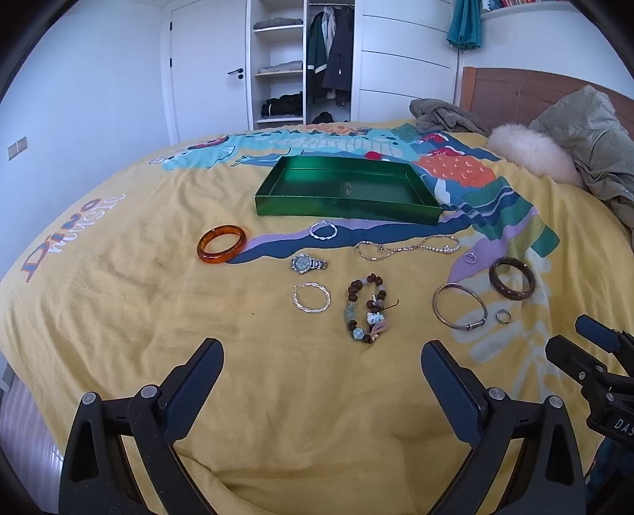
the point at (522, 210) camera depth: 33 cm.
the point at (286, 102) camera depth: 149 cm.
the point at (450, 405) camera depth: 7 cm.
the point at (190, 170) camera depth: 56 cm.
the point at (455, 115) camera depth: 70 cm.
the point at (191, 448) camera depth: 14 cm.
